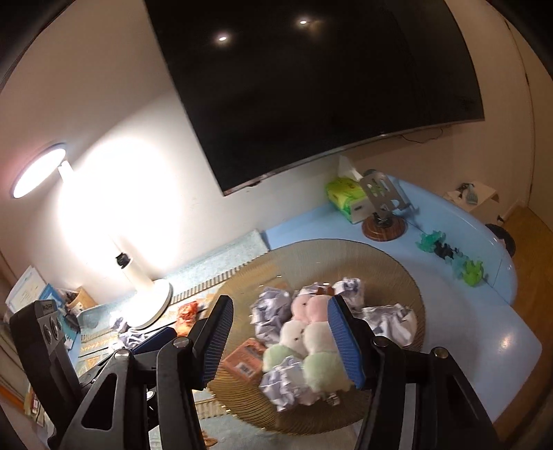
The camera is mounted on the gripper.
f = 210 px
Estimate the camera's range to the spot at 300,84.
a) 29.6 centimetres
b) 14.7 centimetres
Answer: a
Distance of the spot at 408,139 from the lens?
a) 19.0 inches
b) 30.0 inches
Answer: a
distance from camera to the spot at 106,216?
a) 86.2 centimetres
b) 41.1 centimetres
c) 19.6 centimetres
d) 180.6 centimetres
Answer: b
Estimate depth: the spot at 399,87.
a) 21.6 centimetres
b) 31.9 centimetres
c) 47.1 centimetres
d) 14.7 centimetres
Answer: b
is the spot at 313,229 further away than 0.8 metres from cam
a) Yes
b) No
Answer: b
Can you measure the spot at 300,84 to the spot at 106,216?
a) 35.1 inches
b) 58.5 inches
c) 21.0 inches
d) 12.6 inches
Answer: c
